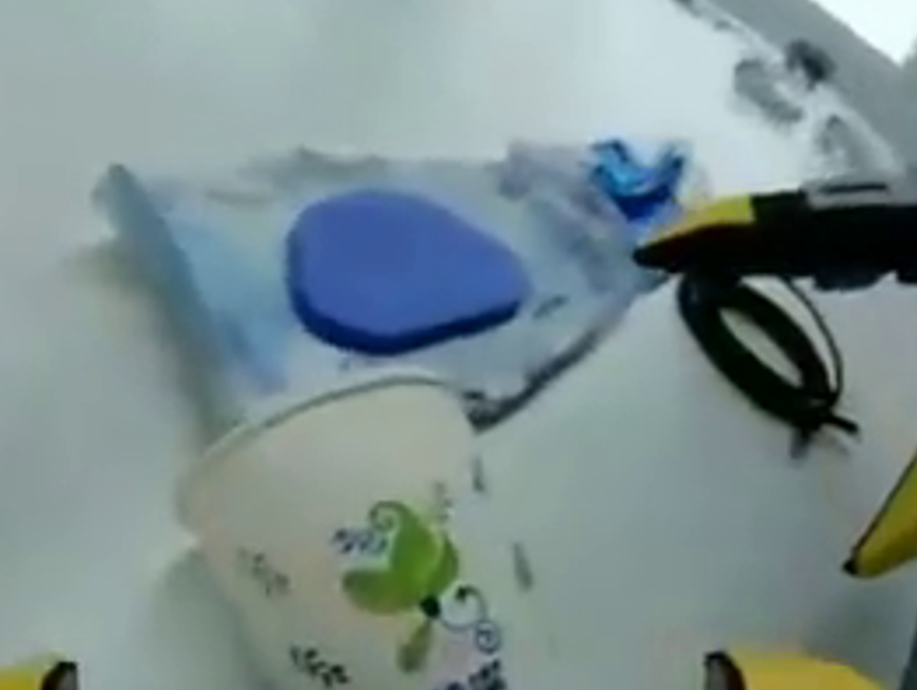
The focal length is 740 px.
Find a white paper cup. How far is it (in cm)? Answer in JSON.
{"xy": [351, 537], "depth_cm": 13.3}
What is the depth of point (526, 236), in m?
0.326
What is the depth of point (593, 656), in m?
0.198
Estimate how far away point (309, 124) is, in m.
0.352
